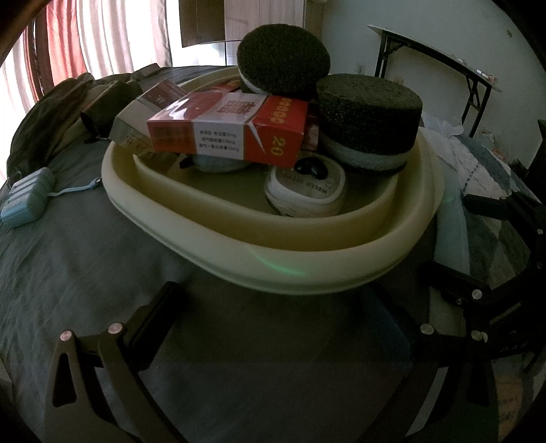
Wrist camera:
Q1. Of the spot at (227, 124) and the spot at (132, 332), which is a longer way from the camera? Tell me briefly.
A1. The spot at (227, 124), I'd say.

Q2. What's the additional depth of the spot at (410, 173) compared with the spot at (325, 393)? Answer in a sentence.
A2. The spot at (410, 173) is 0.036 m farther back.

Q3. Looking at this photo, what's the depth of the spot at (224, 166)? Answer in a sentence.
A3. The depth is 0.132 m.

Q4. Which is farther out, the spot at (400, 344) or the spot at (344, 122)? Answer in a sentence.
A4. The spot at (344, 122) is more distant.

